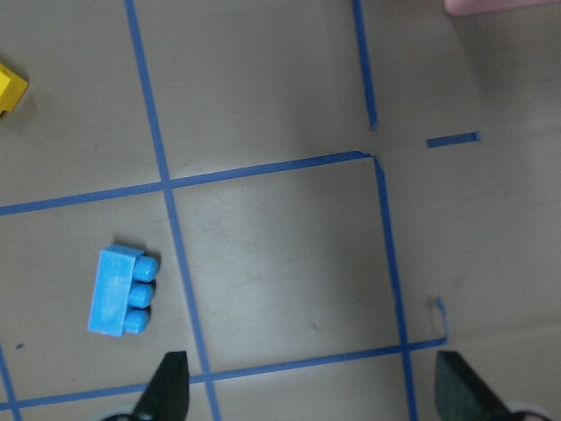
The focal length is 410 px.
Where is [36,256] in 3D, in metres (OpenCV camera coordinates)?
(-0.287, 0.052, 0.472)

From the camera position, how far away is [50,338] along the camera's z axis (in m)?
0.486

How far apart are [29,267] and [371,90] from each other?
44.2 cm

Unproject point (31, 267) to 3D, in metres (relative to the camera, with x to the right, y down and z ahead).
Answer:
(-0.294, 0.064, 0.474)

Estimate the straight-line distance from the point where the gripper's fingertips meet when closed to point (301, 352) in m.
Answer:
0.348

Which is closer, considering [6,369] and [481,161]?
[481,161]

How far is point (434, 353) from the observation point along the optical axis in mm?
491

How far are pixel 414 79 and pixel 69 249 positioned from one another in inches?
17.18

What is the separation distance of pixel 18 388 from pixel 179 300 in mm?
230

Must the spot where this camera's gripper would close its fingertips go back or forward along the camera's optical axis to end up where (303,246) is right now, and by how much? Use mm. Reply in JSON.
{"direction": "forward", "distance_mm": 313}

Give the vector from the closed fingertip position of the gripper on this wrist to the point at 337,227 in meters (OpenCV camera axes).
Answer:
(0.051, -0.040, 0.310)

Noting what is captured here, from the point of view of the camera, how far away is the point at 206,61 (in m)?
0.444

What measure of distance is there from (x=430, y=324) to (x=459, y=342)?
0.141 ft

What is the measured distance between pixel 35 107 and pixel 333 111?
1.084 ft

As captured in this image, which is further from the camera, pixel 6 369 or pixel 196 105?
pixel 6 369

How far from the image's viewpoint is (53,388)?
49.4cm

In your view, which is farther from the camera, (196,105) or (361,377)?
(361,377)

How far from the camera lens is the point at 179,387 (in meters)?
0.134

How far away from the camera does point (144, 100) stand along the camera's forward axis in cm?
44.9

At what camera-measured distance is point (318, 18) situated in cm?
43.9

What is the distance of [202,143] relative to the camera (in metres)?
0.456

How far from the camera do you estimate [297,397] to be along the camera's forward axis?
49.8cm

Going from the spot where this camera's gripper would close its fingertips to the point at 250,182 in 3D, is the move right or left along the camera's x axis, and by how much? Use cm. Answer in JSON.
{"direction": "left", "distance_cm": 4.9}

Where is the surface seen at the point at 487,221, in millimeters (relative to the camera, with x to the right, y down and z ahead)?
(237, 11, 470)

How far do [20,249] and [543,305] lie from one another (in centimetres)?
62.0
